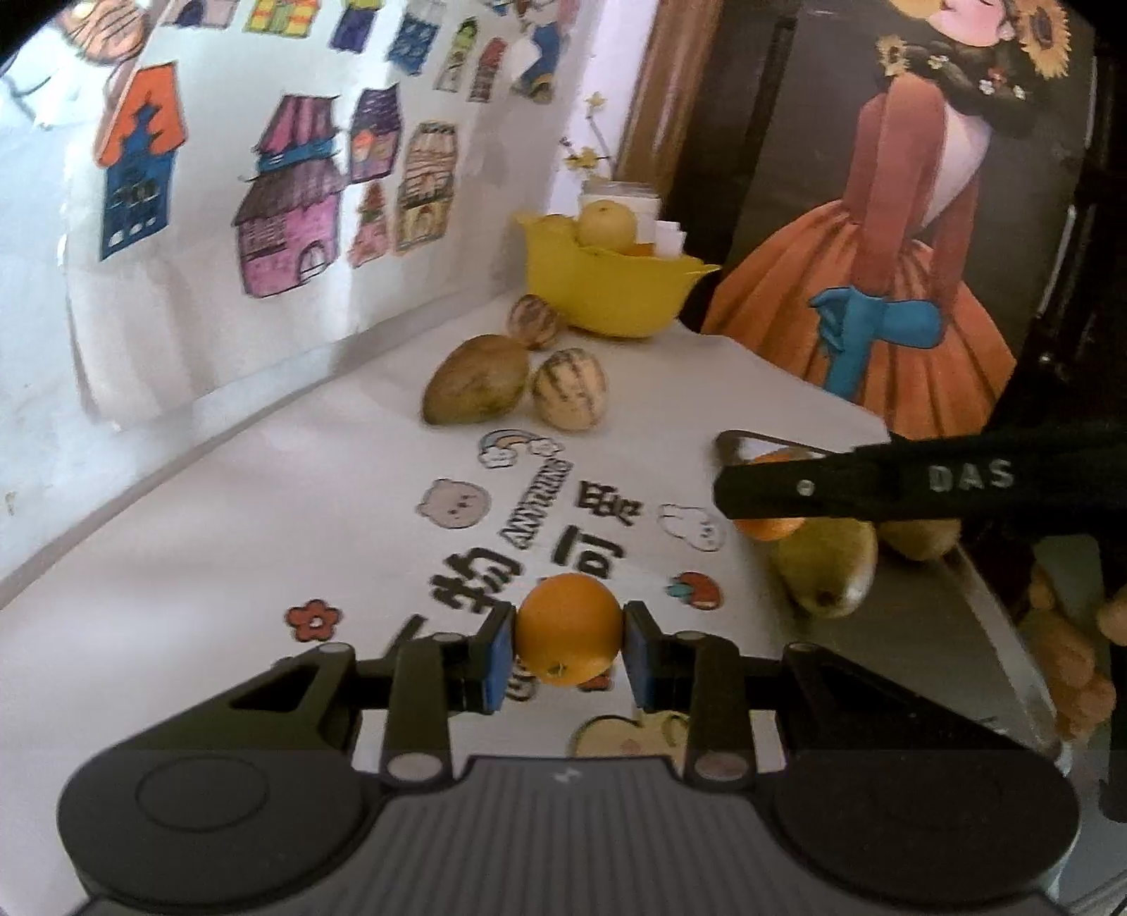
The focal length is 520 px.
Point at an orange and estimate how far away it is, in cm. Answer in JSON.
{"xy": [568, 626], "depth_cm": 13.5}
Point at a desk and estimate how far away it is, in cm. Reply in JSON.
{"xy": [246, 536], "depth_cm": 19.8}
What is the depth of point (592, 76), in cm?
49.7
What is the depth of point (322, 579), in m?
0.195
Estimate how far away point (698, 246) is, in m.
0.780
